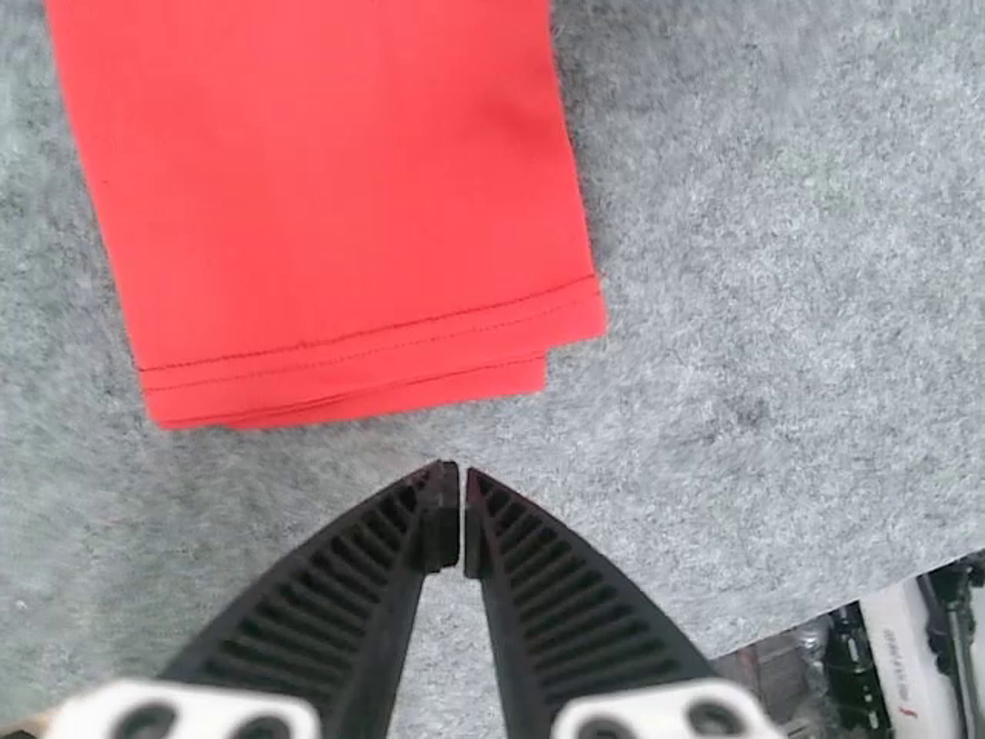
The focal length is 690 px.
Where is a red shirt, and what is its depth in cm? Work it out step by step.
Position in the image: (323, 185)
Endpoints: (100, 225), (573, 151)
Span in pixels = √((573 - 100)² + (225 - 151)²) = 479 px
Physical span ≈ 14.8 cm
Depth = focal length × physical span / span in pixels = 690 × 14.8 / 479 = 21.3 cm
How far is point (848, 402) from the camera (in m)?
0.288
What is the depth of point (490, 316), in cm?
22.5
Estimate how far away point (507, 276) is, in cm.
22.3
